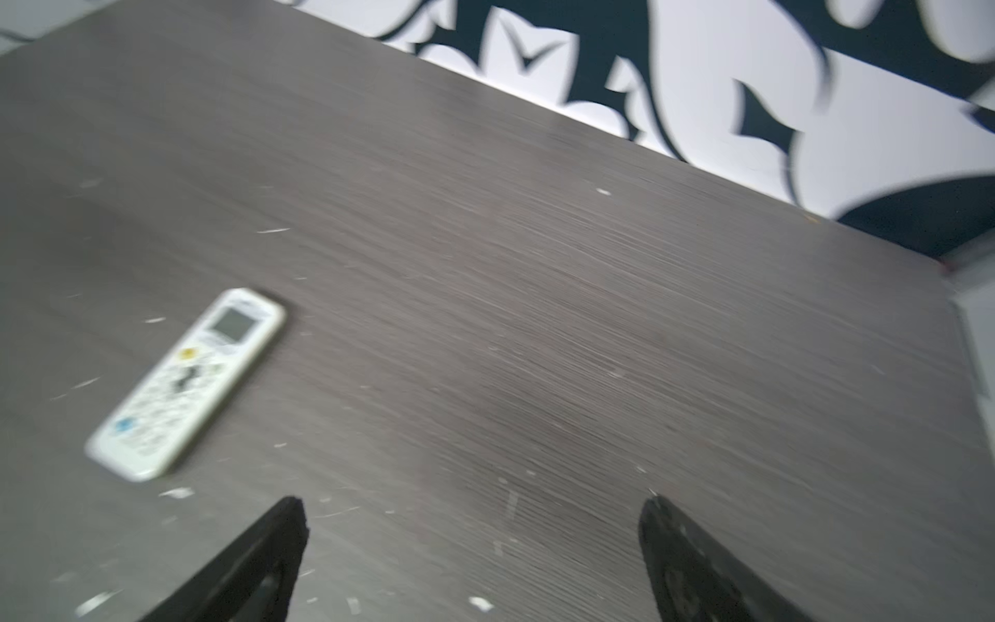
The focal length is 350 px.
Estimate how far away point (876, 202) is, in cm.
42.1
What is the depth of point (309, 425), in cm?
26.0
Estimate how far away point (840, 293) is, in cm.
37.1
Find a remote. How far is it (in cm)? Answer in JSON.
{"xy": [136, 443], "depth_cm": 22.6}
